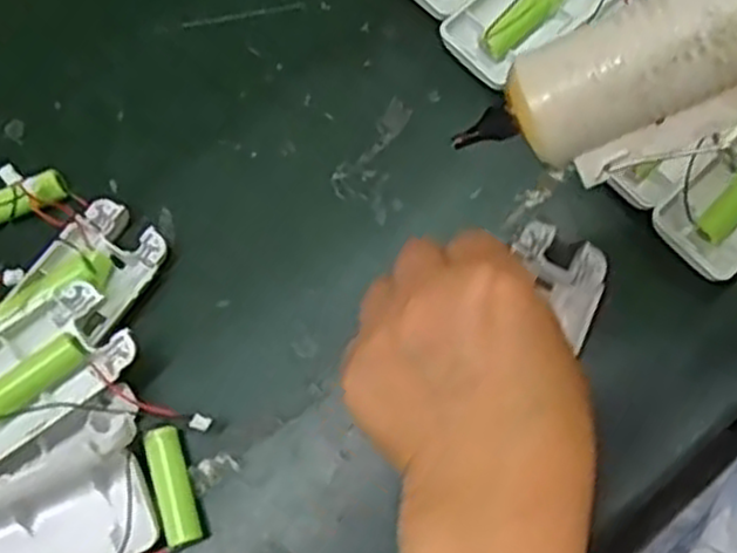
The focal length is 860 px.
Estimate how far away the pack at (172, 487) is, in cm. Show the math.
Opposite edges: (157, 427), (187, 545)
Real size ≈ 5.1 cm
Size in the image = sqrt((187 - 157)^2 + (545 - 427)^2) = 122 px
Depth = focal length * real size / size in the image = 860 * 5.1 / 122 = 36.0 cm
